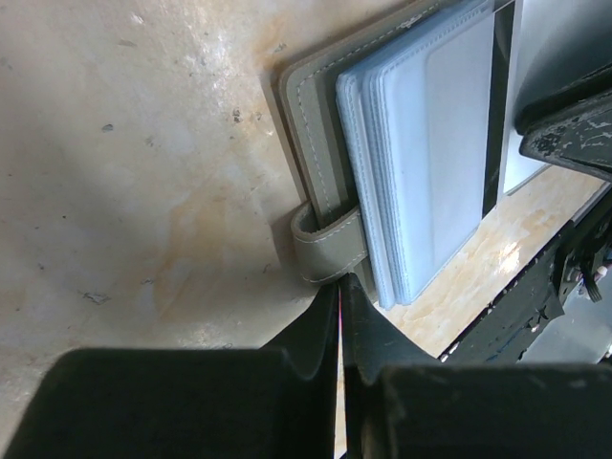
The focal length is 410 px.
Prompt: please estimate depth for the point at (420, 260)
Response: About 15 centimetres

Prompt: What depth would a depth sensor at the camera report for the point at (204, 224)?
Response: About 11 centimetres

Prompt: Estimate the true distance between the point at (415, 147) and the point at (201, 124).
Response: About 6 centimetres

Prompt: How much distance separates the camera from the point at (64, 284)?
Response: About 10 centimetres

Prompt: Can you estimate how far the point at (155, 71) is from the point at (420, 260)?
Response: About 11 centimetres

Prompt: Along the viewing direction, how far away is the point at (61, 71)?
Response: About 8 centimetres

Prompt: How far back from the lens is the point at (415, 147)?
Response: About 12 centimetres

